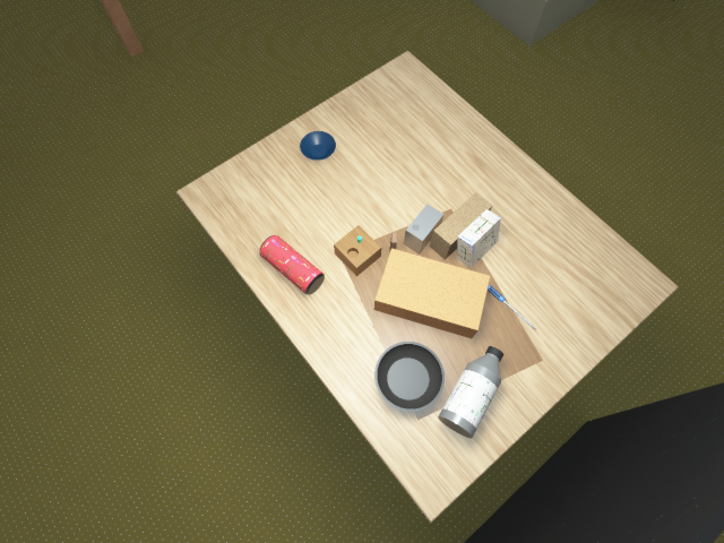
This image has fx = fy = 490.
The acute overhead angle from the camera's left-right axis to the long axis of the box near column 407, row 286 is 17°.
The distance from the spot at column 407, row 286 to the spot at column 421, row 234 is 4.4 inches.
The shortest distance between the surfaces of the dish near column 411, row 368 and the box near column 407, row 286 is 1.8 inches.
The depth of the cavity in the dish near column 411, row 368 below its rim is 1.0 inches.
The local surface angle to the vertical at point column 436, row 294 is 90°.
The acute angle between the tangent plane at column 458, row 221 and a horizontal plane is 0°.
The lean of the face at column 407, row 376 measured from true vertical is 90°.
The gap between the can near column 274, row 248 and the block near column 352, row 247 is 2.0 inches.
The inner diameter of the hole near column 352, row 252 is 0.9 inches.
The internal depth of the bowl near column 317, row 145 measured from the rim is 0.7 inches.
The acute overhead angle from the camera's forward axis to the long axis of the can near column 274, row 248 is 49°.
